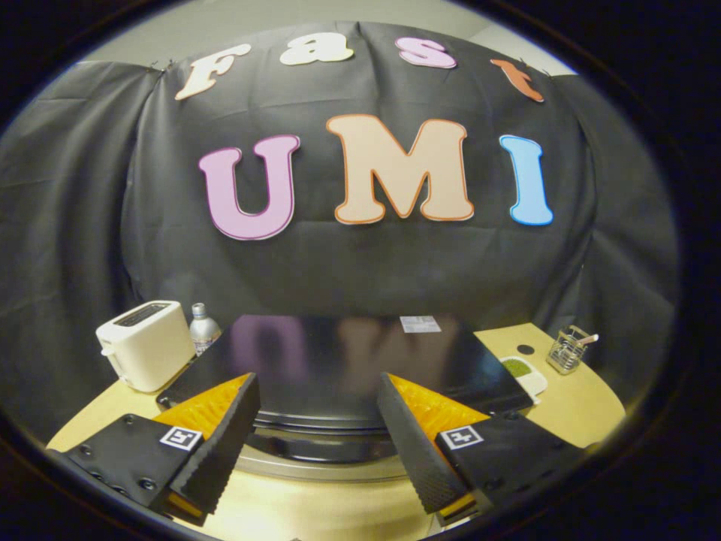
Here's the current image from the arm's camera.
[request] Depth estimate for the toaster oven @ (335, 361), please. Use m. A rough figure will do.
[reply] 0.23 m.
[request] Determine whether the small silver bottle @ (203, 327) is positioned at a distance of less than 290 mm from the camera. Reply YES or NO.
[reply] NO.
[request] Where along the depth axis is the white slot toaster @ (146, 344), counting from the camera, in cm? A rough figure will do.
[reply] 31 cm.
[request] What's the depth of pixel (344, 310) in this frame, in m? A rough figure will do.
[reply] 0.63 m.
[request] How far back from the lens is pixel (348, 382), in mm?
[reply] 195 mm.
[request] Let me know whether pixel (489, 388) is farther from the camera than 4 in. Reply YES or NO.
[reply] YES.
